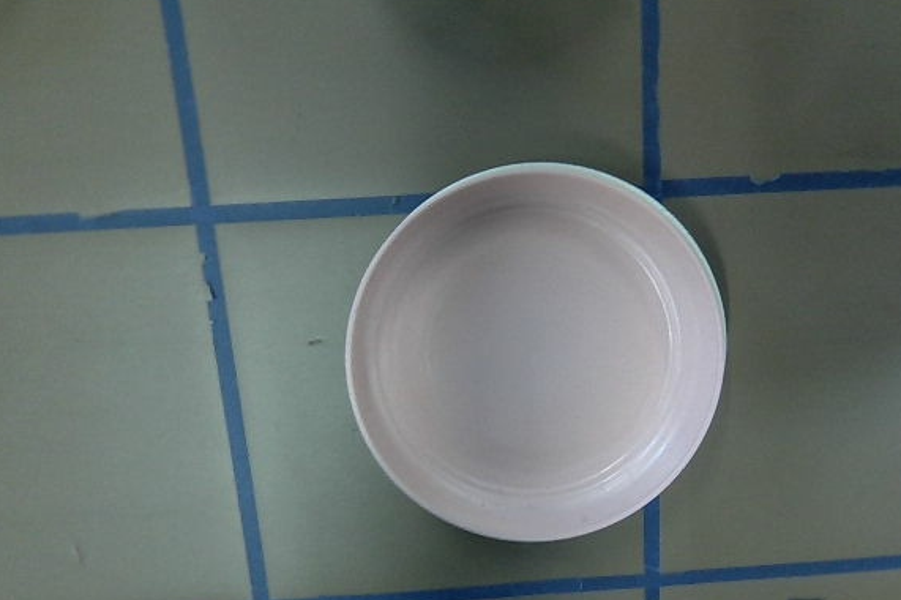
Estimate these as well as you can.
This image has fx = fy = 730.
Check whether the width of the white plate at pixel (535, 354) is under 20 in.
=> yes
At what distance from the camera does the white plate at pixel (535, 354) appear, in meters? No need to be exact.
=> 0.40 m, roughly.
